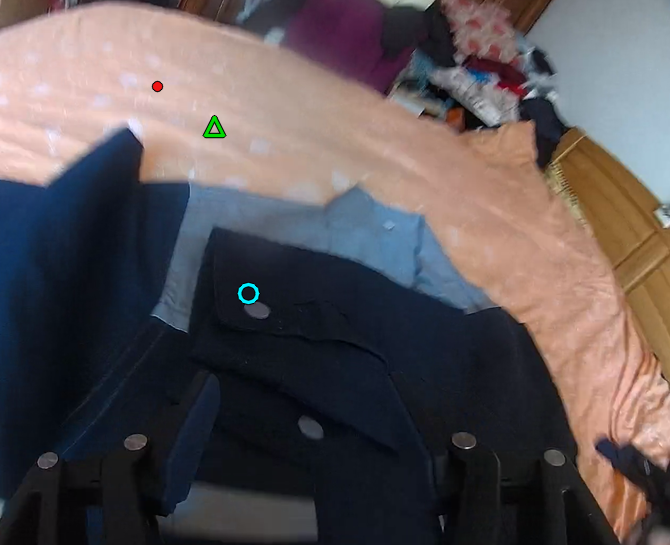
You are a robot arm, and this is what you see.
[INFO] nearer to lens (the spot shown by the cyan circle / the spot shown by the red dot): spot shown by the cyan circle
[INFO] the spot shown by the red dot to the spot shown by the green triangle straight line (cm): 13.1
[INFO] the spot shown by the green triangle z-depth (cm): 35.5
